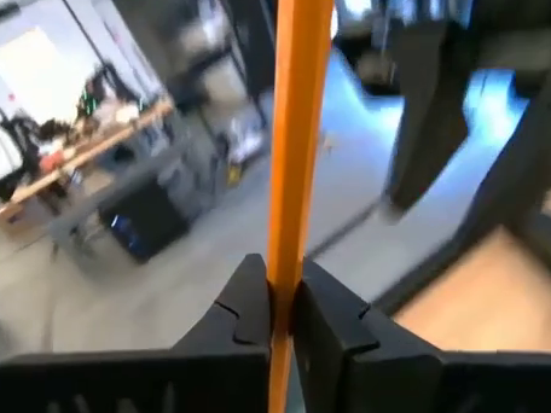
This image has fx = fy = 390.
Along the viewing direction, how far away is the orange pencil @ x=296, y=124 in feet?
0.2
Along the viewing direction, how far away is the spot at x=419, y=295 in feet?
1.4
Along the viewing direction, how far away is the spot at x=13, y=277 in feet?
12.1
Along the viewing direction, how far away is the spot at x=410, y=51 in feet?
0.6
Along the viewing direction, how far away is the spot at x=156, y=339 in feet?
6.6
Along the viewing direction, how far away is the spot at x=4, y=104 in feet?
10.2
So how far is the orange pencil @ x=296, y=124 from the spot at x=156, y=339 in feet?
7.1
